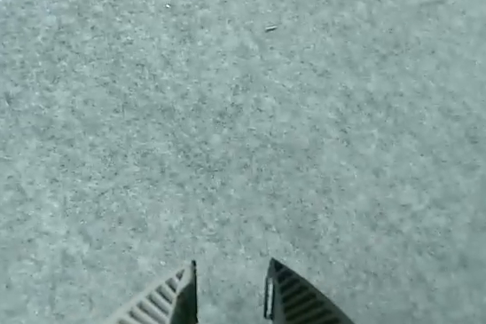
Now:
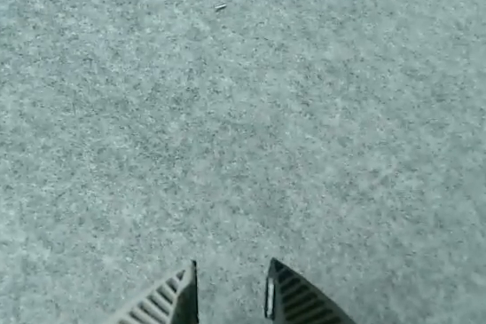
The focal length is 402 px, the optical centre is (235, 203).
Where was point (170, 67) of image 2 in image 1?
[217, 81]
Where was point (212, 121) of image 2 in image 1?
[253, 137]
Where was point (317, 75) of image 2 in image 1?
[356, 105]
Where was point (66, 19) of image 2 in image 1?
[122, 24]
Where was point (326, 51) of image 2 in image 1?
[368, 82]
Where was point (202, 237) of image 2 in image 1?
[234, 250]
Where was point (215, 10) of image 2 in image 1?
[265, 30]
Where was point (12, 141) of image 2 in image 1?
[62, 136]
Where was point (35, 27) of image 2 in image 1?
[93, 28]
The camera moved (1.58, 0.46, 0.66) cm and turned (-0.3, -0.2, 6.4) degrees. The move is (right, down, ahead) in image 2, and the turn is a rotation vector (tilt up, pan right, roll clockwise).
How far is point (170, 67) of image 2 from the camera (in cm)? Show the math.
Same point in image 1: (217, 81)
Lens distortion: small
Without the rotation = (217, 81) rotated by (0.3, 0.2, -6.4) degrees = (205, 81)
Shift in x = 205 - 170 = 35 px
Pixels from centre = 205 - 235 = -30 px
Depth = (focal length · move right - pixels from centre · move ahead) / shift = (402 · 1.58 - (-30) · 0.66) / 35 = (635.16 - (-19.8)) / 35 = 654.96 / 35 = 18.7 cm
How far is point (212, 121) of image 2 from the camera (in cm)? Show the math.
Same point in image 1: (253, 137)
Lens distortion: small
Without the rotation = (253, 137) rotated by (0.3, 0.2, -6.4) degrees = (247, 133)
Shift in x = 247 - 212 = 35 px
Pixels from centre = 247 - 235 = 12 px
Depth = (focal length · move right - pixels from centre · move ahead) / shift = (402 · 1.58 - 12 · 0.66) / 35 = (635.16 - 7.92) / 35 = 627.24 / 35 = 17.9 cm
